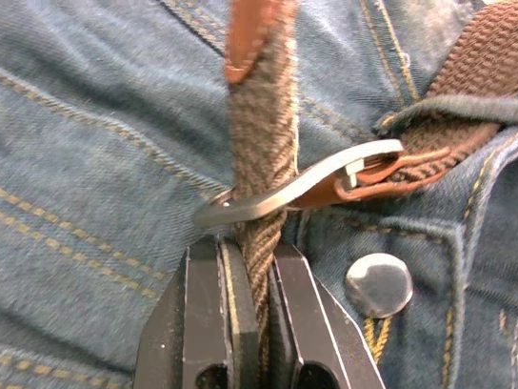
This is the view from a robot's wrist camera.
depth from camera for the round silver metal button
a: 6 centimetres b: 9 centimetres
b
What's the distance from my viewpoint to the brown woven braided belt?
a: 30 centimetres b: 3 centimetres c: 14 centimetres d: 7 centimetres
d
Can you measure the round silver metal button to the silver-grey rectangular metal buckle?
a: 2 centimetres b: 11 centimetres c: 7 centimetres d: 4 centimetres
d
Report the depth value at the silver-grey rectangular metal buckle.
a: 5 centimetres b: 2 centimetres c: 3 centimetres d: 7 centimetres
d
